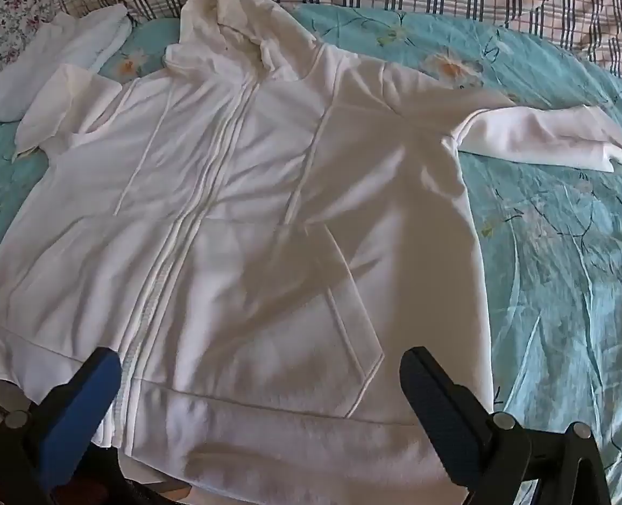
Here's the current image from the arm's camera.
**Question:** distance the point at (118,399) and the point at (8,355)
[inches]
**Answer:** Around 5.8 in, point to point.

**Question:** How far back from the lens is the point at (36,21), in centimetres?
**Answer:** Close to 47.2 cm.

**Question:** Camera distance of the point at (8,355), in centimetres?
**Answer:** 20.2 cm, roughly.

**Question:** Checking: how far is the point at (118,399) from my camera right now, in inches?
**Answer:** Approximately 7.3 in.

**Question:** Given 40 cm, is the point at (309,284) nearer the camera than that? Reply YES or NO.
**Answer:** YES.

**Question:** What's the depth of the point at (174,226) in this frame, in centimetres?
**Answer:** I'd say 27.8 cm.

